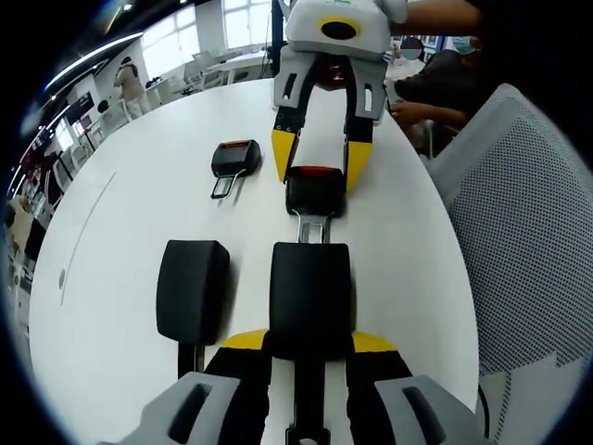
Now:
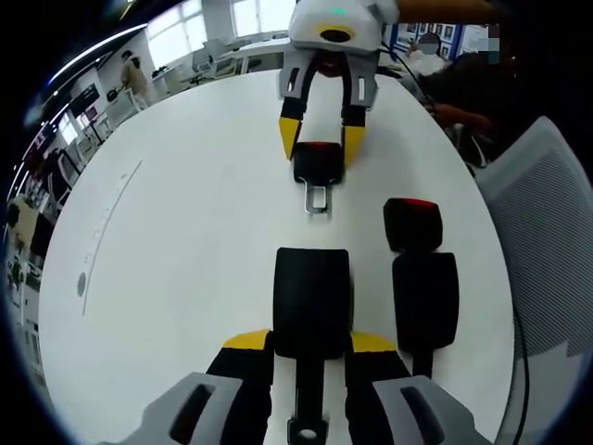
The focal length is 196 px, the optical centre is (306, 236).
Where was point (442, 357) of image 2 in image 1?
hidden
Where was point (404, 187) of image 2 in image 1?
hidden
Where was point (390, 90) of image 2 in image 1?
hidden
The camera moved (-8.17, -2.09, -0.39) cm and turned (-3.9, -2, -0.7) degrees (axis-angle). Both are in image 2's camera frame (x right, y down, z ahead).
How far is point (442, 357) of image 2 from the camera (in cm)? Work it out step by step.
Same point in image 1: hidden, so can't triangulate
Estimated depth ~ 12.1 cm
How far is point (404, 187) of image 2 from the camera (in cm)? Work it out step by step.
Same point in image 1: hidden, so can't triangulate
Estimated depth ~ 20.1 cm
